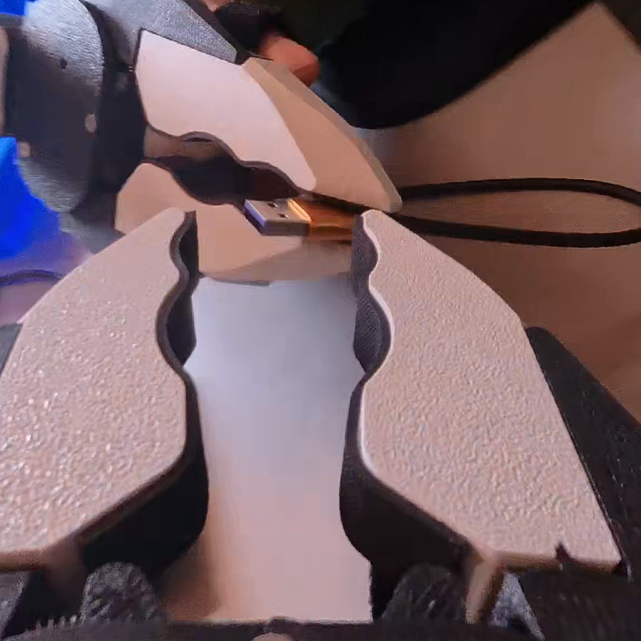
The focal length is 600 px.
1. Roughly how far is point (59, 453) from point (195, 25) in the actual scene?
approx. 13.2 centimetres
2. What is the true 3D distance from point (528, 396) to point (330, 450)?
approx. 14.6 centimetres
3. What's the camera's distance to point (330, 450)?
approx. 22.5 centimetres
4. Checking: how far is point (59, 453) from my camera right now?
approx. 7.3 centimetres
